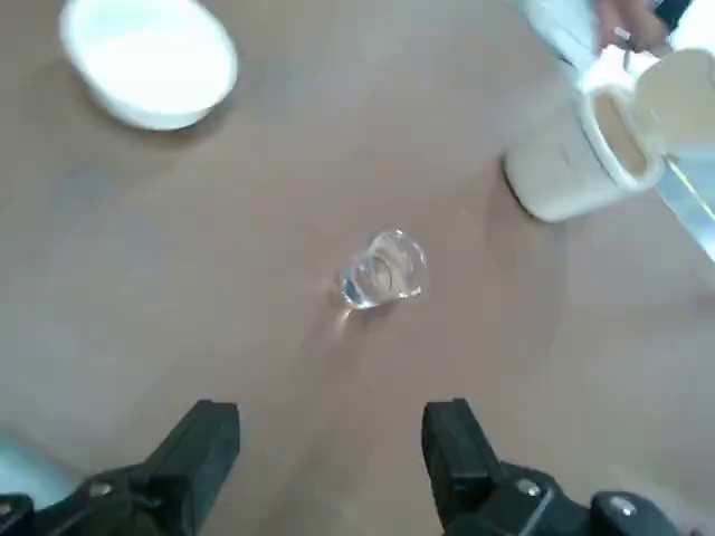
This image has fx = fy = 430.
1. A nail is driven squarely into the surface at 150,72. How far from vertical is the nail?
2°
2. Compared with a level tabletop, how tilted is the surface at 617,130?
28°
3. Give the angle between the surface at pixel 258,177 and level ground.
0°
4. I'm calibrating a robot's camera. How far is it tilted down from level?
57°
